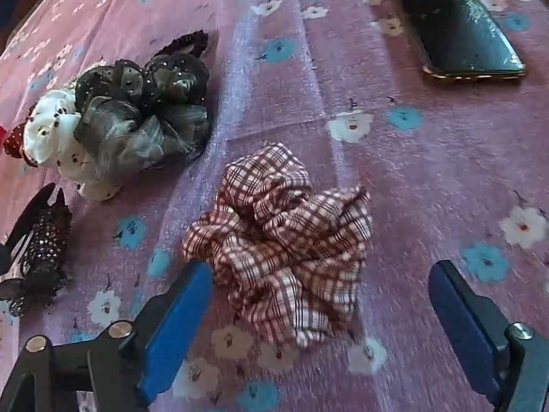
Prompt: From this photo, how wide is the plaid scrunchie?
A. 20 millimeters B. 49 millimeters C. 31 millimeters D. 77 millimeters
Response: D

